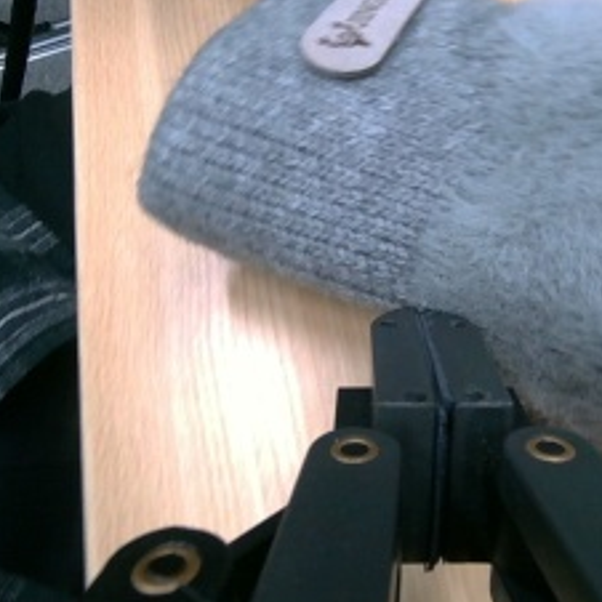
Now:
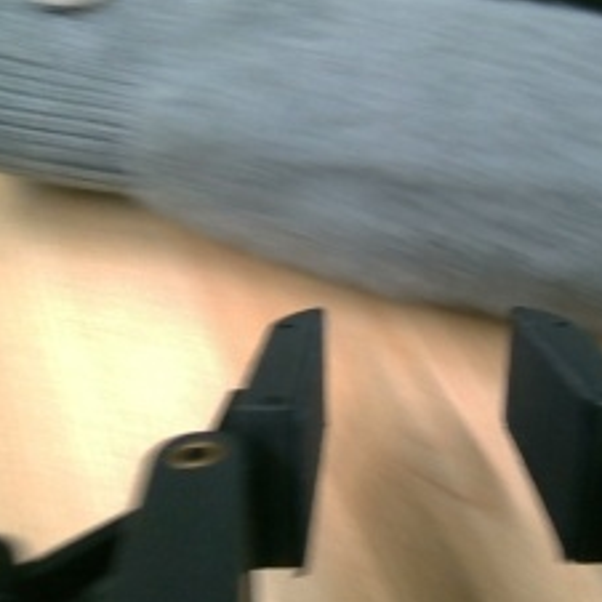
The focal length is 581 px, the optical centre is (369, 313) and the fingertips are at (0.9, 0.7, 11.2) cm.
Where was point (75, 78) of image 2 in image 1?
[355, 175]
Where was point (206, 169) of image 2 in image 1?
[519, 330]
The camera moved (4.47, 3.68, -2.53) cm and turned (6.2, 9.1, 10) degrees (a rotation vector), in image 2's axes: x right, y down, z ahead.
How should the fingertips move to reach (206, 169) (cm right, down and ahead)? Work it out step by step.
Match in image 1: (519, 330)
Lens distortion: small
Without the rotation = (519, 330) rotated by (-6.2, -9.1, -10) degrees = (431, 374)
Disparity in x = 431 − 206 = 225 px
Pixels from centre = 431 − 369 = 62 px
Depth = (focal length × move right − pixels from centre × move ahead) / disparity = (581 × 4.47 − 62 × (-2.53)) / 225 = (2597.07 − (-156.86)) / 225 = 2753.93 / 225 = 12.2 cm
Right of the camera = (x − centre x) × depth / focal length = (206 − 369) × 12.2 / 581 = -3.4 cm
Down from the camera = (y − centre y) × depth / focal length = (169 − 313) × 12.2 / 581 = -3.0 cm
Offset = (right, down, depth) − fingertips = (-3.4, -3.0, 12.2) − (0.9, 0.7, 11.2) = (-4.3, -3.7, 1.0) cm
Would closing now pinch that exact spot? no
